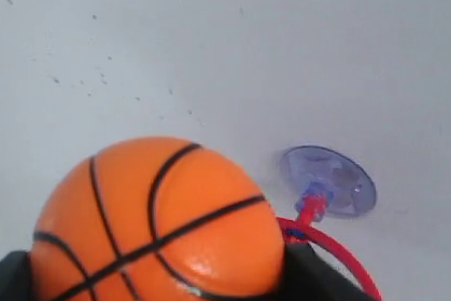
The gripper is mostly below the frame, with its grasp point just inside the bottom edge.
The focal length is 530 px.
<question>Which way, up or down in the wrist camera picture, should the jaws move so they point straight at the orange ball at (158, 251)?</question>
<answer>up</answer>
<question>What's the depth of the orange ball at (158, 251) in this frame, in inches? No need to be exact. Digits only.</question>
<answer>4</answer>
